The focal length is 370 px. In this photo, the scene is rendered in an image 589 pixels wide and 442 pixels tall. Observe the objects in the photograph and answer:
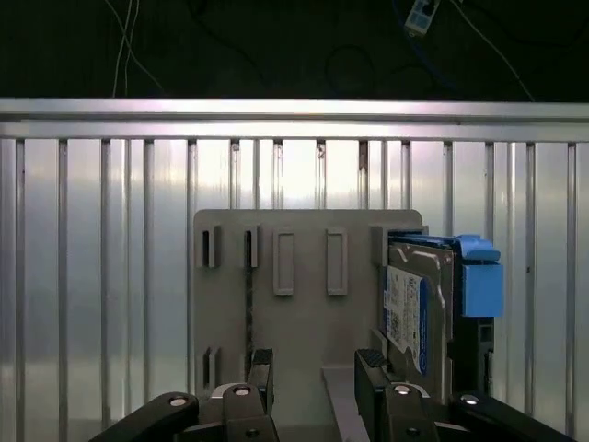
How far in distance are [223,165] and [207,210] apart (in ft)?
0.146

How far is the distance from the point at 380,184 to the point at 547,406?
26.1 centimetres

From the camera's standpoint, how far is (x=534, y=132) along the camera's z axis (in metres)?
0.340

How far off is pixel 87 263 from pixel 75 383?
11.1 cm

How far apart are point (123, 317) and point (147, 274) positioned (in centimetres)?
4.5

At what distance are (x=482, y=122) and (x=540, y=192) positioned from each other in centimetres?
8.6

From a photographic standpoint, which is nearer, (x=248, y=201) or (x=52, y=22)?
(x=248, y=201)

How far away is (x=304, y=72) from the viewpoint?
116.2 centimetres

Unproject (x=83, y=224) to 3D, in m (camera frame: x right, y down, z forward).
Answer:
(-0.192, -0.001, 0.334)

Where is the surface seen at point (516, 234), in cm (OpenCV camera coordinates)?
(21.1, 0.9, 34.0)

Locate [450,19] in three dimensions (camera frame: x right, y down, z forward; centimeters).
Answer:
(50.9, -66.0, 116.3)

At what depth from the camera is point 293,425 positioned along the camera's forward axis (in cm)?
32.9

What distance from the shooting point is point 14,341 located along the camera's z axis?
0.331m

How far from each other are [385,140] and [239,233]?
6.29 inches

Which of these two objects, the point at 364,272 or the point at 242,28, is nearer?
the point at 364,272

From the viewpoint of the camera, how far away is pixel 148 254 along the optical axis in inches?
13.21

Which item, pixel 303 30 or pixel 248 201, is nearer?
pixel 248 201

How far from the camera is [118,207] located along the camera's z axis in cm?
33.4

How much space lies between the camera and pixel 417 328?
229 millimetres

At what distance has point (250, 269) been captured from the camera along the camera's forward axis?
316mm

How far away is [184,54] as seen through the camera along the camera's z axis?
3.810 ft
